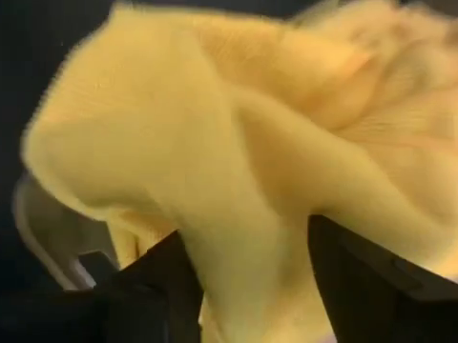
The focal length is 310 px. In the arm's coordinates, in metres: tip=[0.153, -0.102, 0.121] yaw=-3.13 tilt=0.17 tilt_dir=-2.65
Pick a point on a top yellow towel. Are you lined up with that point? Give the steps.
Top yellow towel: pixel (250, 257)
Going straight down, the gripper lands at: (263, 225)
Error right in the image ≈ -0.007 m
Error up in the image ≈ -0.006 m
Image right, in the arm's axes = (cos(yaw), sin(yaw)) = (cos(-3.13), sin(-3.13)) = (-1.000, -0.012)
Image up, in the arm's axes = (-sin(yaw), cos(yaw)) = (0.012, -1.000)
Move = error right × image right + error up × image up = -0.007 × (-1.000, -0.012) + (-0.006) × (0.012, -1.000) = (0.007, 0.006) m
Target = tip + move = (0.153, -0.102) + (0.007, 0.006) = (0.160, -0.096) m
Distance to move = √(0.007² + 0.006²) = 0.009 m
Lined up (within 0.02 m)? 0.009 < 0.02, so yes
